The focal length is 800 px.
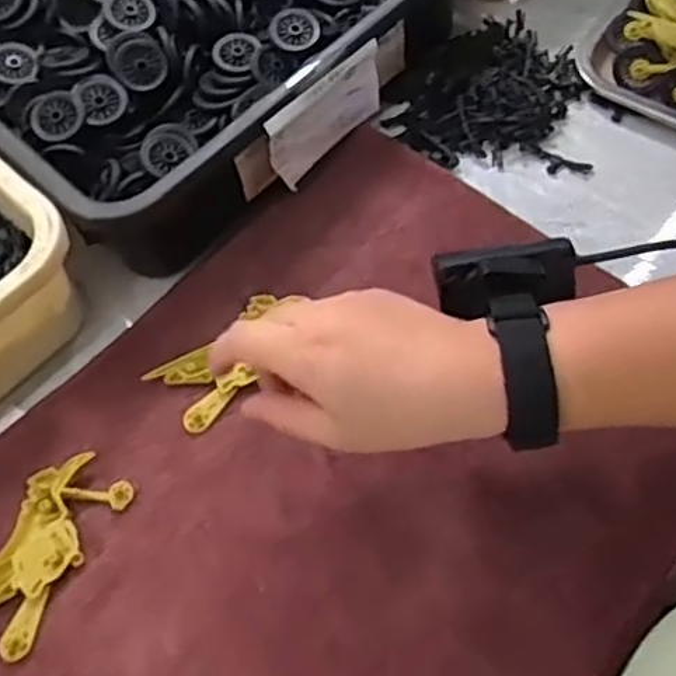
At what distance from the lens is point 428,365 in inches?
14.24

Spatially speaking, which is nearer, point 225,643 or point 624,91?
point 225,643

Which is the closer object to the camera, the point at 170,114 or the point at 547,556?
the point at 547,556

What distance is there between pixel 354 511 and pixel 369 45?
0.979ft

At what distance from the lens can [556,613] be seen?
44.2 cm

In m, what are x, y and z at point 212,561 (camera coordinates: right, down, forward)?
(-0.067, 0.117, 0.464)

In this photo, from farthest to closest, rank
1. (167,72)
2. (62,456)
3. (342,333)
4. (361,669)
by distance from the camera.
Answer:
1. (167,72)
2. (62,456)
3. (361,669)
4. (342,333)

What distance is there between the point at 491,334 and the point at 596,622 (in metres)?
0.182

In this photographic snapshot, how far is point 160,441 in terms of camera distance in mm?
493

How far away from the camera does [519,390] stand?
1.162 feet

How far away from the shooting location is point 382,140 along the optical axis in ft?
1.866

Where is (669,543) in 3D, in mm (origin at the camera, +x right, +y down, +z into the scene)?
(178, 106, 443)

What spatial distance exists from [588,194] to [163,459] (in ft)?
1.095

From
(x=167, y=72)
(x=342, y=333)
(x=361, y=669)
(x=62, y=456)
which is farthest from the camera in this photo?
(x=167, y=72)

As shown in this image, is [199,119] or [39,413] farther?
[199,119]

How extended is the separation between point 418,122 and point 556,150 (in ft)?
0.343

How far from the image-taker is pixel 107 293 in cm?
56.0

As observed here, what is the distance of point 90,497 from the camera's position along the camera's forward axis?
0.481m

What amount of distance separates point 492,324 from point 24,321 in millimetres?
284

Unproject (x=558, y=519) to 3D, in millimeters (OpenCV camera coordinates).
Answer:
(121, 95, 450)

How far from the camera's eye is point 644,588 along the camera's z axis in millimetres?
444

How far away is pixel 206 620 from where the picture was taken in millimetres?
453

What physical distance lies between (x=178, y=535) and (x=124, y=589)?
0.123 feet
